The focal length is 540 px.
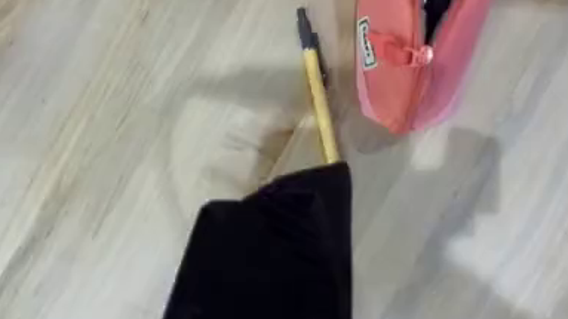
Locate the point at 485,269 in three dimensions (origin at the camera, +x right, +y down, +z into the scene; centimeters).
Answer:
(16.6, 9.0, 43.1)

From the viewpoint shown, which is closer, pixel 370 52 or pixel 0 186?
pixel 370 52

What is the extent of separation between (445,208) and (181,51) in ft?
0.808

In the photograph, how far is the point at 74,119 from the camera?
1.454ft

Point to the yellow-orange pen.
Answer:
(316, 97)

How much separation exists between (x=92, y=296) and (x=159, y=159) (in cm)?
11.9

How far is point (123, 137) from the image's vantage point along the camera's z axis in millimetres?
442

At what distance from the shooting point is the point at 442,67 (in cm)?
35.4

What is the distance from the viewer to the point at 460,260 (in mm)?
432

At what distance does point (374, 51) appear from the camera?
1.202 ft

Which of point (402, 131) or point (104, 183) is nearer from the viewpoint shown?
point (402, 131)

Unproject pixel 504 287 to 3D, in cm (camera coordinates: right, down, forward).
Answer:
(18.2, 10.5, 43.1)

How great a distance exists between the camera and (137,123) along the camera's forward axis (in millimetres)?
441

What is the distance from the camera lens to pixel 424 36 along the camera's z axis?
348 mm

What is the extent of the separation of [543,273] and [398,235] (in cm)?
12.6

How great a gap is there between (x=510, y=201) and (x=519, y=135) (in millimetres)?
54

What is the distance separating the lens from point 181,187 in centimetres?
44.1

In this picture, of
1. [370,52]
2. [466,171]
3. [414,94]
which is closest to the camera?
[414,94]
